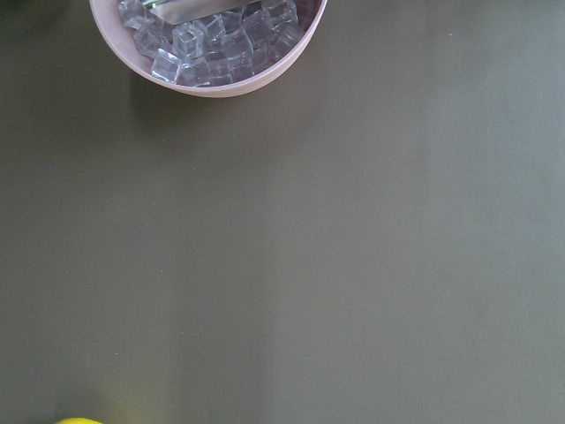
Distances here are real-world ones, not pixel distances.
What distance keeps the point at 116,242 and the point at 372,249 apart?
10.22 inches

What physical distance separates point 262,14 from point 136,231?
0.795 ft

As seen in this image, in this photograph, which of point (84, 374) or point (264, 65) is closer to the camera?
point (264, 65)

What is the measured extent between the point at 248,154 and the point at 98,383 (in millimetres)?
279

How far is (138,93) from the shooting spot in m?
0.426

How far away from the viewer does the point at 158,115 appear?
1.387 ft

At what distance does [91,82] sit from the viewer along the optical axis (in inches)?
16.93

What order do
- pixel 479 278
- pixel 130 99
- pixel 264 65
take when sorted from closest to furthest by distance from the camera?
pixel 264 65, pixel 479 278, pixel 130 99

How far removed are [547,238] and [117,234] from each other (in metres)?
0.423

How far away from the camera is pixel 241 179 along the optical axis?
16.27 inches

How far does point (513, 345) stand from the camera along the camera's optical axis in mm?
386

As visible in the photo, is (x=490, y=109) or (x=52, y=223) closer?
(x=490, y=109)

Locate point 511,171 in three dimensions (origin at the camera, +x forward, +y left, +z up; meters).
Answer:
(0.394, -0.220, 0.038)

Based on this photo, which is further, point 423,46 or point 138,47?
point 423,46

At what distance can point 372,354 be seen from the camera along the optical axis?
39.5cm

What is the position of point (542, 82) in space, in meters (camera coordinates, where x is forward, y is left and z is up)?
(0.395, -0.252, 0.125)

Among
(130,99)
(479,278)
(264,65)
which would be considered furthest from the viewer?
(130,99)

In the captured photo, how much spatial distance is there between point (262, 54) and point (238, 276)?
21.1 cm

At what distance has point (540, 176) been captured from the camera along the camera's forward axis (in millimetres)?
391

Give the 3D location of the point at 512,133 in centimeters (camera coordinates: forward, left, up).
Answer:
(39.5, -22.2, 7.5)

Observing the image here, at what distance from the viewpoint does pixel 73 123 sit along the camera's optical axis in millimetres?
429

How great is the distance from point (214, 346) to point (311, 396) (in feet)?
0.350

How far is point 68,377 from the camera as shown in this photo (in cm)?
41.7
